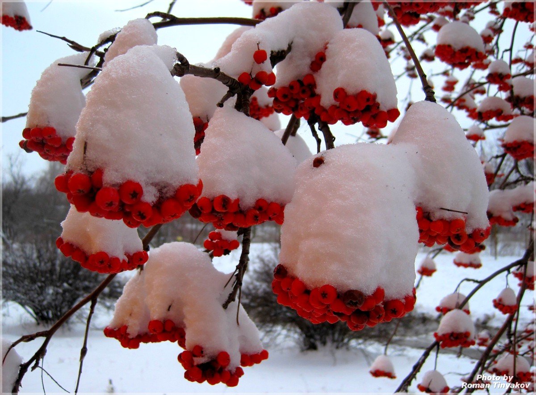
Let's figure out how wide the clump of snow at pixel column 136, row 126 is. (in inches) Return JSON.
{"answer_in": 3.2}
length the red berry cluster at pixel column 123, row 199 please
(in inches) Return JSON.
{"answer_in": 3.6}
